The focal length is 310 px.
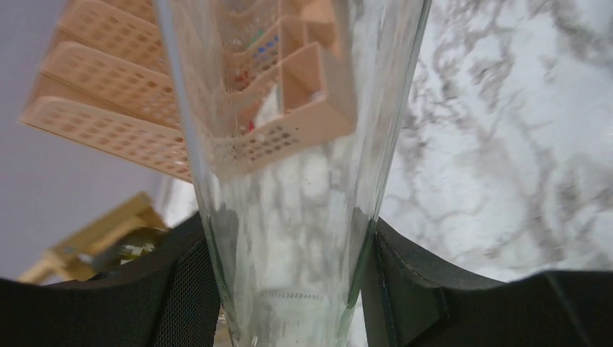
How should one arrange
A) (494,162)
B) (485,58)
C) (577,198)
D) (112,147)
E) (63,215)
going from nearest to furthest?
(577,198) → (494,162) → (485,58) → (112,147) → (63,215)

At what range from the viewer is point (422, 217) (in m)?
0.339

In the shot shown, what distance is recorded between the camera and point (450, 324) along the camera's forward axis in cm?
5.4

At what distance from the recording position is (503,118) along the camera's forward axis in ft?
1.063

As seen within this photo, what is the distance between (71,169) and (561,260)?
2.293ft

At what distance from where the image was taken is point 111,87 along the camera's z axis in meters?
0.441

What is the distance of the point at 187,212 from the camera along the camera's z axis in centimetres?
59.3

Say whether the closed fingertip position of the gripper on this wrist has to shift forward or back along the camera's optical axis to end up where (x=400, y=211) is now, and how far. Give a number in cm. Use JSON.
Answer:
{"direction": "forward", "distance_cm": 20.7}

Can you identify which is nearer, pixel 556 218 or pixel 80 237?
pixel 556 218

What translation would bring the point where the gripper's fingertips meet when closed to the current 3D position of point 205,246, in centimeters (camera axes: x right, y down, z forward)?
(-2.6, 0.3, -4.9)

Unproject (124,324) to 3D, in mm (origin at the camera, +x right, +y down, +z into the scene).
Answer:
(-33, 26, 55)

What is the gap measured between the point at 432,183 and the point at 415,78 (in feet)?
0.474

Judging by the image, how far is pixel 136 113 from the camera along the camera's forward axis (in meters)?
0.493

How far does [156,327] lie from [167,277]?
1.1 cm

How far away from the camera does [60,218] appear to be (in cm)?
52.6

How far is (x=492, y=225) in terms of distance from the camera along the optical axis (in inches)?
11.80

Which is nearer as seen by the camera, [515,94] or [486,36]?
[515,94]

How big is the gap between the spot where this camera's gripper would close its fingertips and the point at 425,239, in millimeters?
229

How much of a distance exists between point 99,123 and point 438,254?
424 millimetres

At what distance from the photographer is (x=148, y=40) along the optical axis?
46.4 cm

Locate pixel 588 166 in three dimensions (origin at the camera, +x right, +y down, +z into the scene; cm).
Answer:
(24.5, -0.9, 27.2)

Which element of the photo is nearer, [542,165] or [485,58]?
[542,165]

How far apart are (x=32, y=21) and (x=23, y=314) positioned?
27.86 inches

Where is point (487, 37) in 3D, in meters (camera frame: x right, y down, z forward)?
(0.208, -0.162, 0.361)

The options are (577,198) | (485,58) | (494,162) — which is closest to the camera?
(577,198)

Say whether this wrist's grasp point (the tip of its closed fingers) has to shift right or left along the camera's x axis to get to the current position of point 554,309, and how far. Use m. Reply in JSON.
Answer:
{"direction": "right", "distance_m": 0.034}

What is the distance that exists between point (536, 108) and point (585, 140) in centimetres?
5.2
